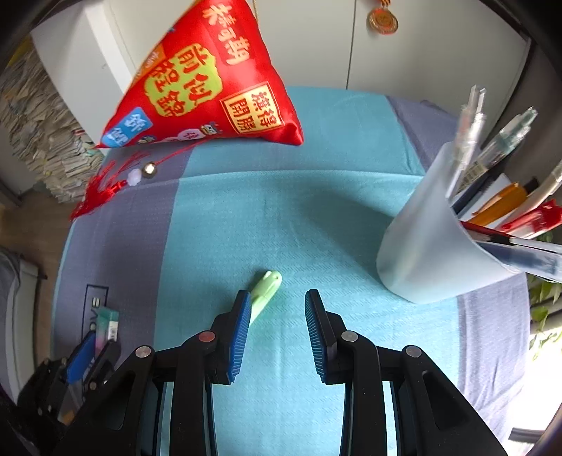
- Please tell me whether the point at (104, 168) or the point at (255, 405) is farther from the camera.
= point at (104, 168)
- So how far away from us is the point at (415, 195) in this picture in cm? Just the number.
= 10.4
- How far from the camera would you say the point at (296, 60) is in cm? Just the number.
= 36.1
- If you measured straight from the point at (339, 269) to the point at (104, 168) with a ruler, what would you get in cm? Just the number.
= 32.8
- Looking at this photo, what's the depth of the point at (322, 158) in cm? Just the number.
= 19.6
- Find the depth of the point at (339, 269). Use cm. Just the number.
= 15.4
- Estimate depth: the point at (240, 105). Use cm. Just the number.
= 15.6
